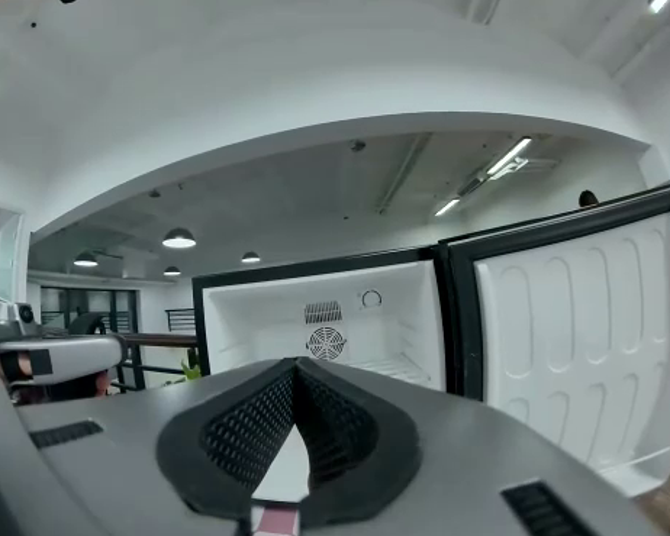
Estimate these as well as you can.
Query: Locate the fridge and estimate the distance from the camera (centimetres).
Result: 327,317, 52.4 centimetres
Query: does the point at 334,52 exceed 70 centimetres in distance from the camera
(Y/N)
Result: Y
